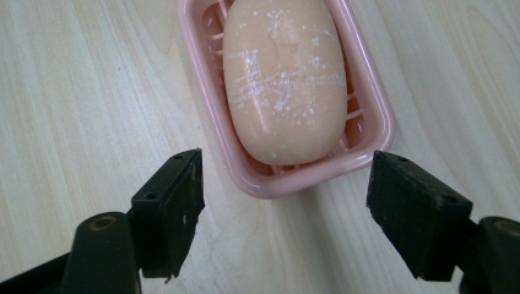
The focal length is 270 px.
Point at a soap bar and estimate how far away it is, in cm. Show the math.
Pixel: (283, 65)
Edges: (225, 82), (345, 82)
Size in the image = 345 - 225 = 120 px
Real size: about 5.5 cm
Distance from the camera = focal length * real size / size in the image = 270 * 5.5 / 120 = 12.4 cm
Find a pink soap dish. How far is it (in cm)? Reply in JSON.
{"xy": [266, 180], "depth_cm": 12.6}
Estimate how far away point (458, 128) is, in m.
0.153
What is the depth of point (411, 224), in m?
0.071
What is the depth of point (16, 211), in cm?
16.7
